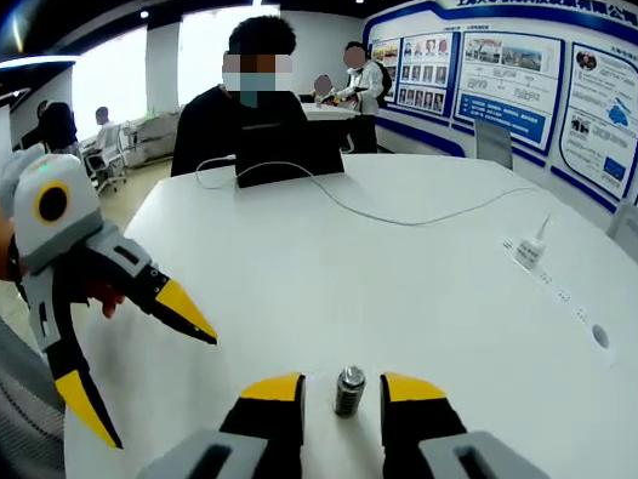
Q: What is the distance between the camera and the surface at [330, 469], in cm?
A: I'd say 11.1 cm.
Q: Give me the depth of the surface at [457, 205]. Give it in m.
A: The depth is 0.429 m.
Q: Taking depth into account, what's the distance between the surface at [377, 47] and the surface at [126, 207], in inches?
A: approx 166.6 in
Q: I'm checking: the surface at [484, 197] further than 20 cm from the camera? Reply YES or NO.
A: YES.
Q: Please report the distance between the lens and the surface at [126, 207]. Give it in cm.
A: I'd say 232.1 cm.
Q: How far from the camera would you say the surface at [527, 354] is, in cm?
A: It's roughly 16.5 cm from the lens.
